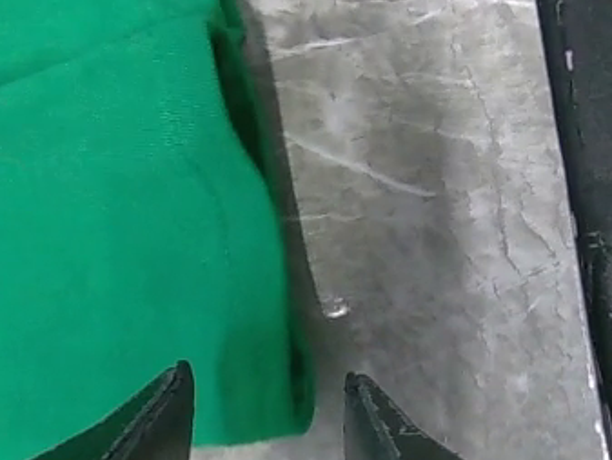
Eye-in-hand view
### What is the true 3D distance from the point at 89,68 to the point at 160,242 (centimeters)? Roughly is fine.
Approx. 5 cm

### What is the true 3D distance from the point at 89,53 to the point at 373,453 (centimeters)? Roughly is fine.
Approx. 14 cm

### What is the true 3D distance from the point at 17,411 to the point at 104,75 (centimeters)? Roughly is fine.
Approx. 10 cm

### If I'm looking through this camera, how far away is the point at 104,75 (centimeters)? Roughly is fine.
Approx. 19 cm

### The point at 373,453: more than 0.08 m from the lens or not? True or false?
True

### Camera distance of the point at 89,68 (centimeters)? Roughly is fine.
Approx. 19 cm

